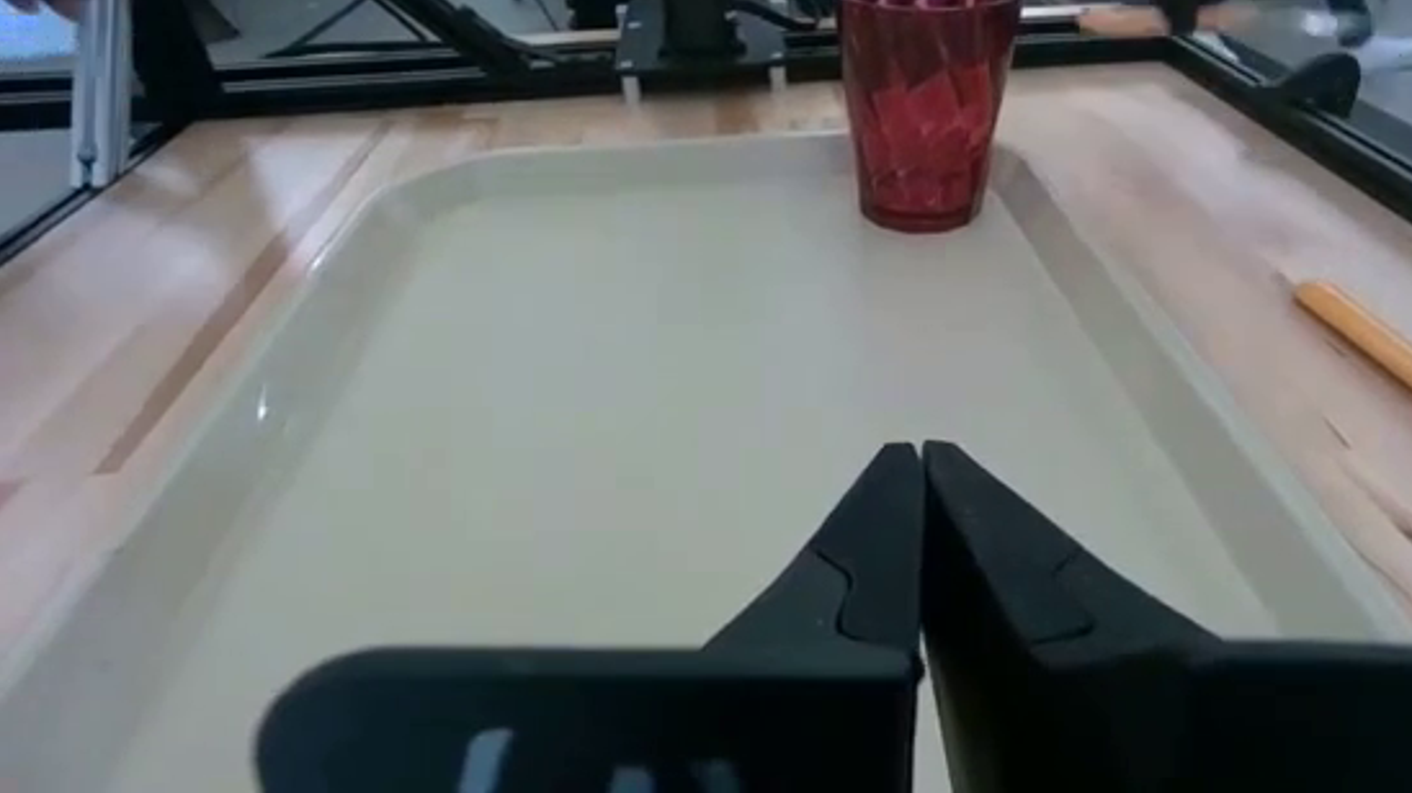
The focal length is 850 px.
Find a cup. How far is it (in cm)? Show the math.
Location: (928, 14)
Endpoints: (846, 99), (1001, 99)
Size in the image = 1001 - 846 = 155 px
Real size ≈ 7.5 cm
Depth = focal length · real size / size in the image = 850 · 7.5 / 155 = 41.1 cm
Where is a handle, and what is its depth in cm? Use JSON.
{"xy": [1328, 305], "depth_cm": 36.2}
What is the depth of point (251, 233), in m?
0.44
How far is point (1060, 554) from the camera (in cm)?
7.5
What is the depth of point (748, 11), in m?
0.62
